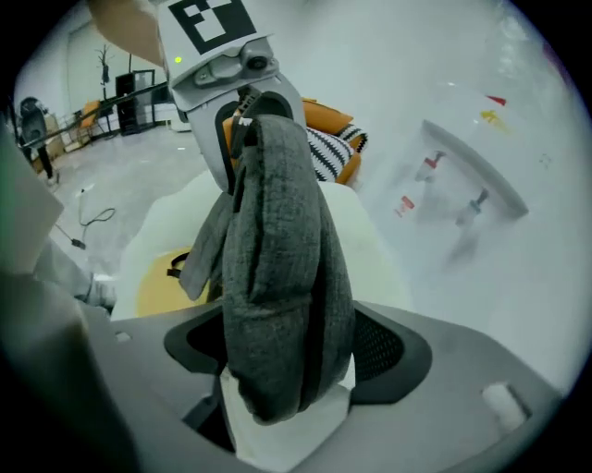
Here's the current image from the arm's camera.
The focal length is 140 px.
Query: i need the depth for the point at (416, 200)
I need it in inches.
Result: 9.1
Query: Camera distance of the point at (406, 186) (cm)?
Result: 24.7
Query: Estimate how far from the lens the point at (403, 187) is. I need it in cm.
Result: 25.3
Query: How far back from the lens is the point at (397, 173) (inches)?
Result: 10.1
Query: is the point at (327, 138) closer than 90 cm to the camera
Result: Yes
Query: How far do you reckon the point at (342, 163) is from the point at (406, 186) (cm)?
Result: 44.3
